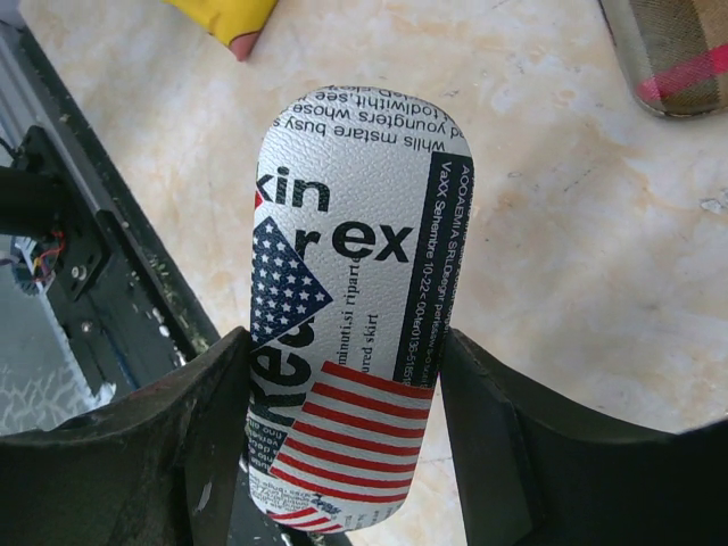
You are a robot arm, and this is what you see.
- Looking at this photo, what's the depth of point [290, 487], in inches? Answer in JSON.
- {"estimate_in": 5.5}
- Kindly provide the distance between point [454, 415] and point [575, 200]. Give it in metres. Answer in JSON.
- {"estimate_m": 0.141}
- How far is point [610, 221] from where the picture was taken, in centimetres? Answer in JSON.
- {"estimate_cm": 20.9}
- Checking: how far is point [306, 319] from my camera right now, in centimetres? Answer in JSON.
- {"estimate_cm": 12.4}
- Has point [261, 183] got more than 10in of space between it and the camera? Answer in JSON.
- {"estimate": false}
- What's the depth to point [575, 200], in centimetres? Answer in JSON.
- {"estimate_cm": 21.7}
